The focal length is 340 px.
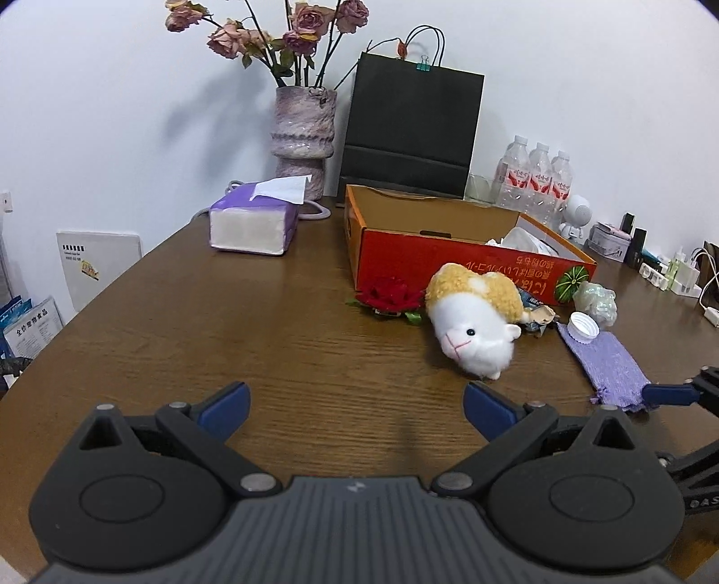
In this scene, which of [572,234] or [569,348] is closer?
[569,348]

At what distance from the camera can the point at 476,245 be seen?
33.8 cm

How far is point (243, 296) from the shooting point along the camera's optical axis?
326 mm

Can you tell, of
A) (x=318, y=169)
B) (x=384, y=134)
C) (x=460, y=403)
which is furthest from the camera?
(x=318, y=169)

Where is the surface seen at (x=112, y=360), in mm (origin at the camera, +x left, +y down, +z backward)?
(199, 47, -216)

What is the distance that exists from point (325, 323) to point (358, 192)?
0.29m

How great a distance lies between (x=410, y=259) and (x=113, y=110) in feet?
3.04

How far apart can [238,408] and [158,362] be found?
0.15 meters

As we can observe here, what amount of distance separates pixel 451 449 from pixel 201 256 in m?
0.36

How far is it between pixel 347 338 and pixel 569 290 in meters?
0.31

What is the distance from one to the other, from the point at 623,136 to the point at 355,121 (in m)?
0.74

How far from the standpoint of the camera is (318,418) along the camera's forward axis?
0.21 metres

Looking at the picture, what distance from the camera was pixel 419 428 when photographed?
212 mm

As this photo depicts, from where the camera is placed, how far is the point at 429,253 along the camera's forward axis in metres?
0.34

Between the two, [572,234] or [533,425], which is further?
[572,234]

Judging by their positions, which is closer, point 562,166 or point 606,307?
point 606,307

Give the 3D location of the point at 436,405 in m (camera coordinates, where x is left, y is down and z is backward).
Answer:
(-0.057, 0.075, -0.232)

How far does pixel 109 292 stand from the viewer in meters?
0.29

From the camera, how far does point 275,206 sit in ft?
1.26

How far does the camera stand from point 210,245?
403mm

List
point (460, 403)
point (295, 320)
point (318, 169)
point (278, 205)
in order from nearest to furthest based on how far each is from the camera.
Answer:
point (460, 403) → point (295, 320) → point (278, 205) → point (318, 169)

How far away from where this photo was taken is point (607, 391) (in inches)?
9.66

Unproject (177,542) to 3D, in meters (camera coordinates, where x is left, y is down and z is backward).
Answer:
(0.029, 0.039, -0.038)
